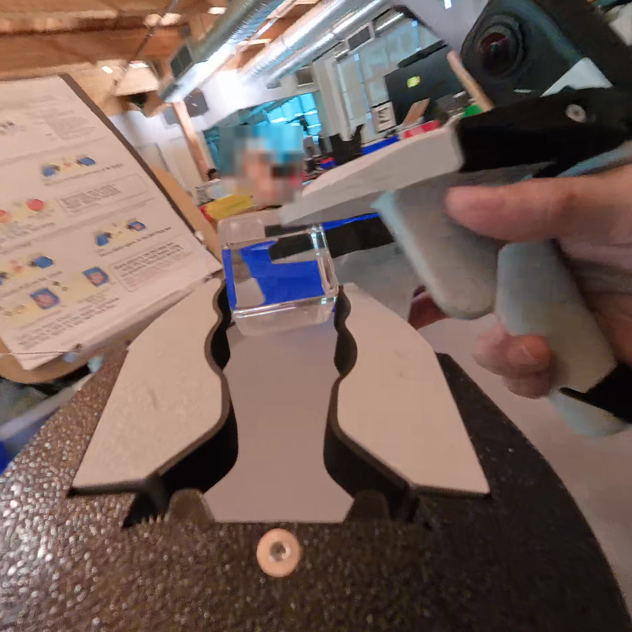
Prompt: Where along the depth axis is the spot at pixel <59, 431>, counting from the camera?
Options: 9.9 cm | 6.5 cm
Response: 6.5 cm

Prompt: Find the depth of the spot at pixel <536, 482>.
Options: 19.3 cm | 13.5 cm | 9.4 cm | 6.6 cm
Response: 6.6 cm

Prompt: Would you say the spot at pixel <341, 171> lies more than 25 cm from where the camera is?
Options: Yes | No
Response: No

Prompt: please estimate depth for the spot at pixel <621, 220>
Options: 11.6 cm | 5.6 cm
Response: 11.6 cm

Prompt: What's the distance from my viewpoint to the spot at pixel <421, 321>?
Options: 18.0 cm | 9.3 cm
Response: 18.0 cm

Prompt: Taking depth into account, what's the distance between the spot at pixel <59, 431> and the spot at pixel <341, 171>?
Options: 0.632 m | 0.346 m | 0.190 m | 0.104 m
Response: 0.104 m

